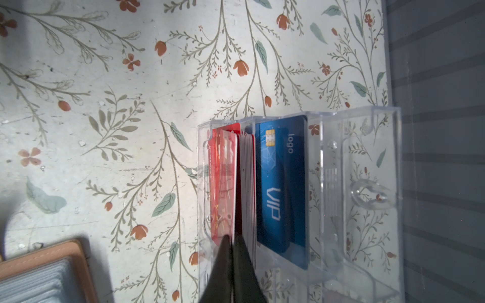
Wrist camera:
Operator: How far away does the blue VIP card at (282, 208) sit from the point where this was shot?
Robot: About 11.4 cm
